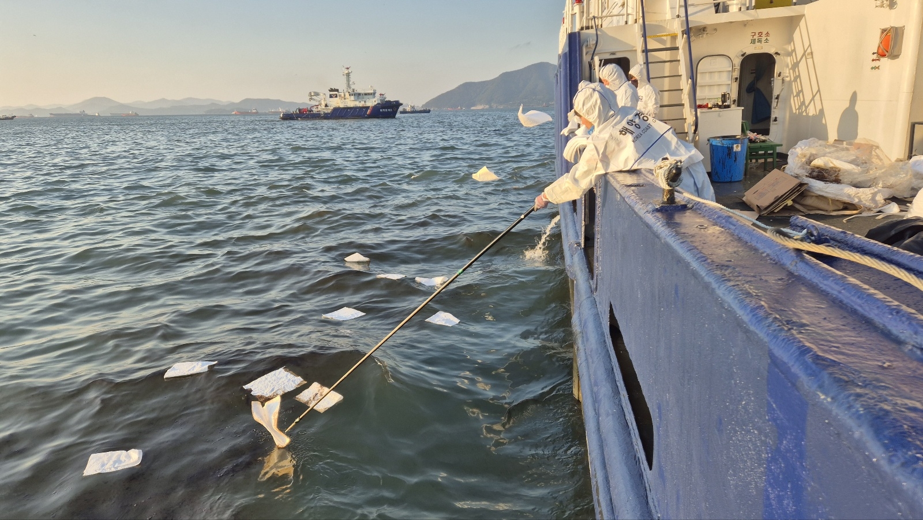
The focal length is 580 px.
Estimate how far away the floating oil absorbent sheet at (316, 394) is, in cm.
475.4
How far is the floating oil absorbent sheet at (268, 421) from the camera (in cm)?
417.2
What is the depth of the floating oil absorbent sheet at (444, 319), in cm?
644.5
